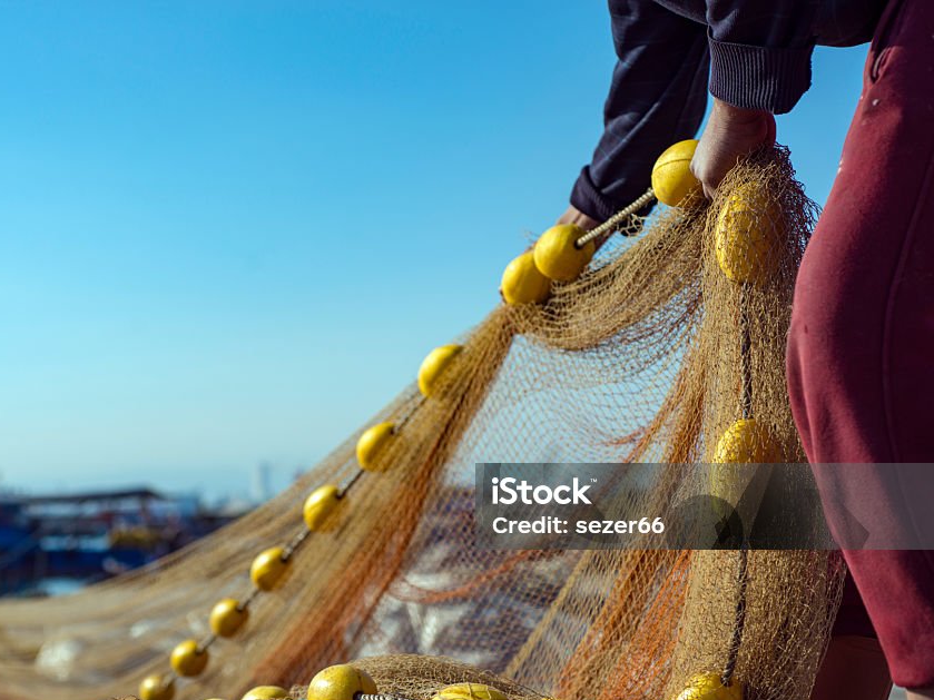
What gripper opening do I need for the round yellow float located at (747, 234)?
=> 0.07 metres.
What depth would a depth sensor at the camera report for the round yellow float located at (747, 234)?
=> 1.46 metres.
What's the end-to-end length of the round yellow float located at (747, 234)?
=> 0.10 metres.
